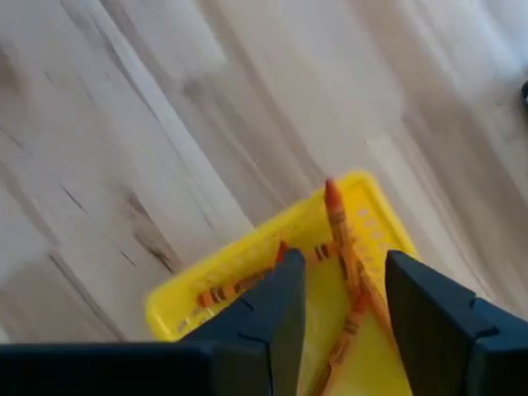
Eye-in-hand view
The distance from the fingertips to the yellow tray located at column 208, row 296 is eleven centimetres.
